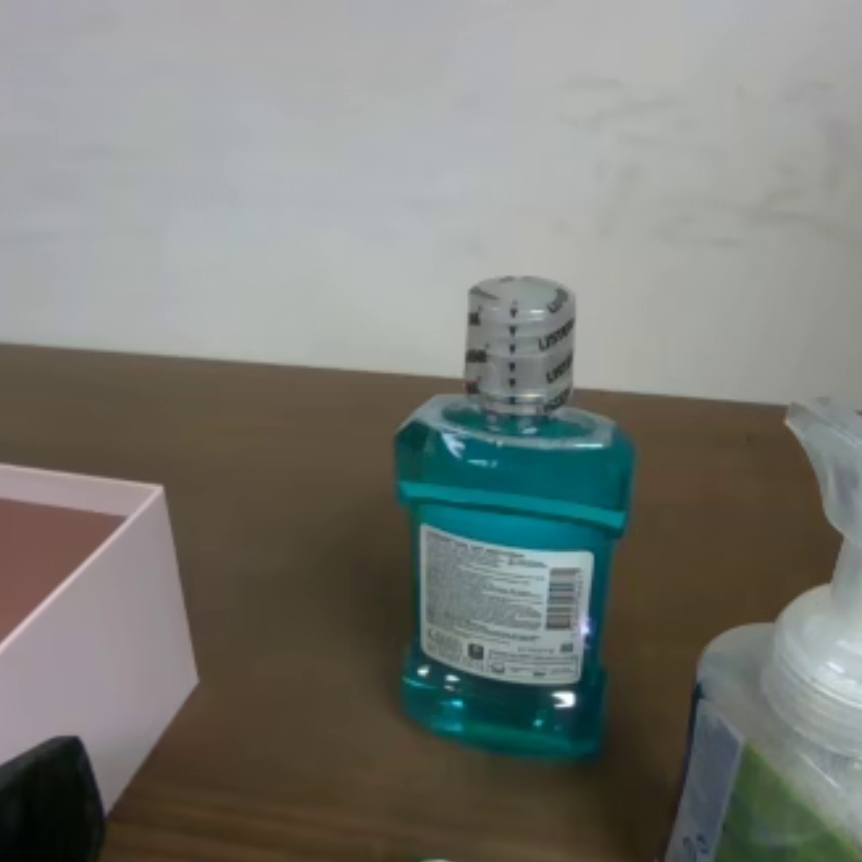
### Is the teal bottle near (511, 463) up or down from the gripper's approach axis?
Move down.

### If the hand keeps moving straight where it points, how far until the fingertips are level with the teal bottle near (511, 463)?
Close to 16.3 centimetres.

